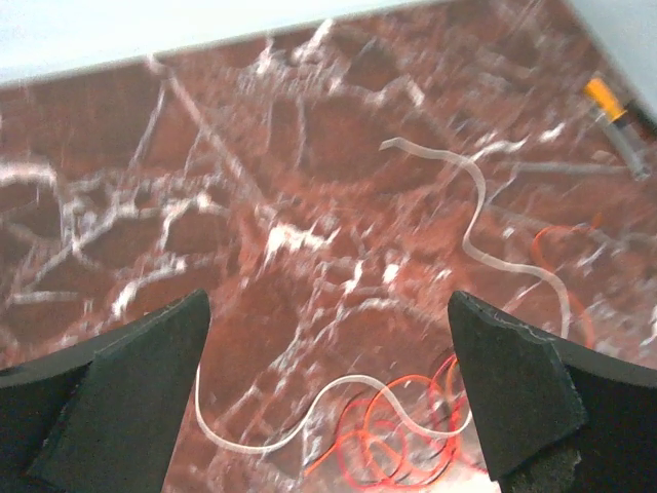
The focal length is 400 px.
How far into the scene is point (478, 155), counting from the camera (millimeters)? ~539 mm
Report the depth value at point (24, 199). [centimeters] ~42.5 cm
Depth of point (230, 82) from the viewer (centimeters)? ~51.5 cm
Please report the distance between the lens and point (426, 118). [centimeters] ~54.6 cm
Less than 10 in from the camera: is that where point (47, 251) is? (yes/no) no
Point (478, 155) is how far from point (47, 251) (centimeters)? ~52.6 cm
